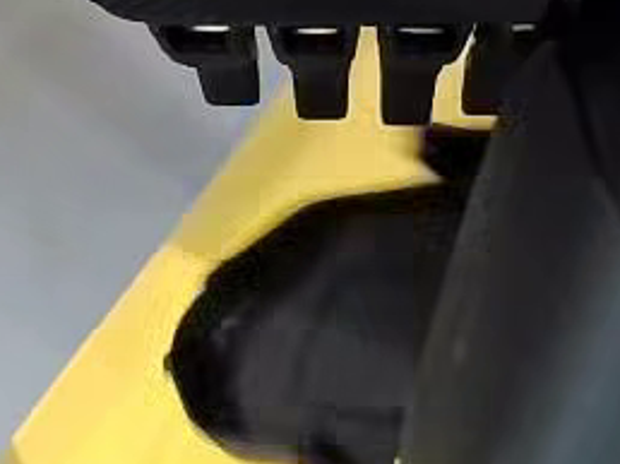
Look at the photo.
How far off is the spot at pixel [462, 20] from the spot at pixel [529, 272] (mm)? Answer in JSON. Answer: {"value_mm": 28}
How far off is the spot at pixel [553, 78] from the spot at pixel [243, 10] (mm)? Answer in JSON. Answer: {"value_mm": 37}
How far off is the spot at pixel [479, 268] from the spot at pixel [585, 123] (mm)? Answer in JSON. Answer: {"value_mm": 21}
the depth at the spot at pixel [529, 272] (mm)? Answer in JSON. Answer: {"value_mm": 72}
the depth at the spot at pixel [479, 268] (mm)? Answer in JSON. Answer: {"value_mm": 78}
How far back from the lens is the spot at pixel [243, 10] (mm)? Answer in JSON. Answer: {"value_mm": 84}
Give me the depth of the spot at pixel [553, 78]. [mm] Answer in JSON. Answer: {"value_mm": 67}
